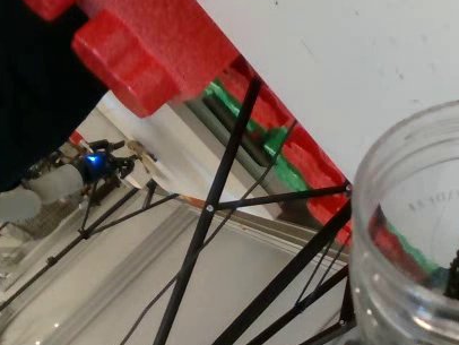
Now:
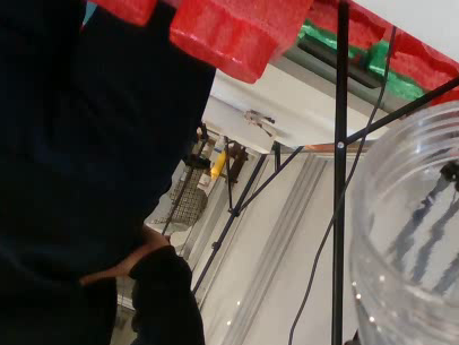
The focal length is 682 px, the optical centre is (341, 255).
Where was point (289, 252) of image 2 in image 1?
[127, 293]
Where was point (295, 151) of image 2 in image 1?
[170, 195]
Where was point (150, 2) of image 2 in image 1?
[64, 3]
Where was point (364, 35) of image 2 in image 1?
[268, 116]
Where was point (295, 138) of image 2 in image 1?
[173, 184]
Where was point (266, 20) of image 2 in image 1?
[174, 65]
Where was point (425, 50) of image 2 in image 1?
[318, 151]
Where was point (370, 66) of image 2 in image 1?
[265, 145]
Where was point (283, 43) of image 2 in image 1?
[185, 92]
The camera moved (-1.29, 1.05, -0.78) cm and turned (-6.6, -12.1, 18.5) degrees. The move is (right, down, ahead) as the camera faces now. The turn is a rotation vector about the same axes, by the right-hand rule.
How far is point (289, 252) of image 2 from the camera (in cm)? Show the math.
Same point in image 1: (127, 293)
Lens distortion: small
With the camera's turn undone = (127, 293) rotated by (6.6, 12.1, -18.5) degrees = (285, 256)
Shift in x = 285 - 289 = -4 px, too small to triangulate
Depth by eye ≈ 276.2 cm
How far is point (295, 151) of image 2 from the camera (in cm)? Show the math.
Same point in image 1: (170, 195)
Lens distortion: small
With the camera's turn undone = (170, 195) rotated by (6.6, 12.1, -18.5) degrees = (292, 153)
Shift in x = 292 - 295 = -3 px, too small to triangulate
Depth by eye ≈ 306.3 cm
